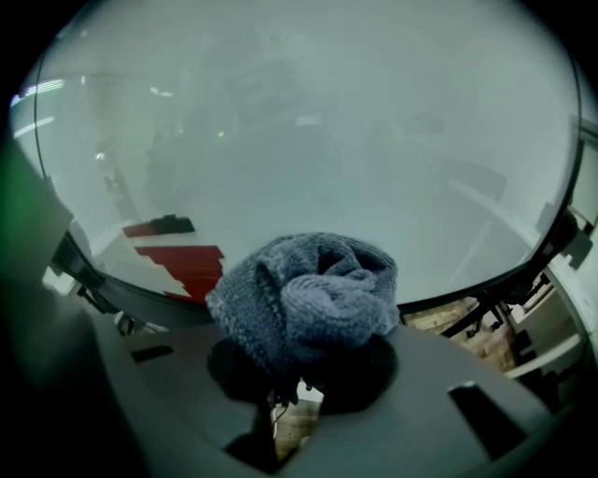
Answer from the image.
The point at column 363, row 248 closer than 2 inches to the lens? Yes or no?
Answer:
No
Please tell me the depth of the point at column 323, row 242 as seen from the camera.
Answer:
3.8 inches
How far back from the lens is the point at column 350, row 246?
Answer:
3.7 inches
